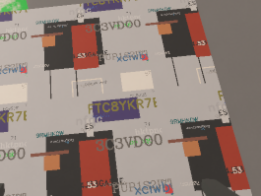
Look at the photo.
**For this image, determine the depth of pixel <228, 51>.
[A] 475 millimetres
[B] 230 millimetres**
[B]

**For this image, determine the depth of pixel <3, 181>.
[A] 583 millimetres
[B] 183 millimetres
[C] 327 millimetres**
[B]

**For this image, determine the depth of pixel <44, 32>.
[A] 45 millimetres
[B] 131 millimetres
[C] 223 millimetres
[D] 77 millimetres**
[C]

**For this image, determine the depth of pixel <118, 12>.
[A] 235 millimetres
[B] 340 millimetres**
[A]

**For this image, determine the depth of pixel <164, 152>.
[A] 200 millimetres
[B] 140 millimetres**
[A]

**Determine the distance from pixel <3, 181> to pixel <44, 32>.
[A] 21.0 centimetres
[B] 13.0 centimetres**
[B]

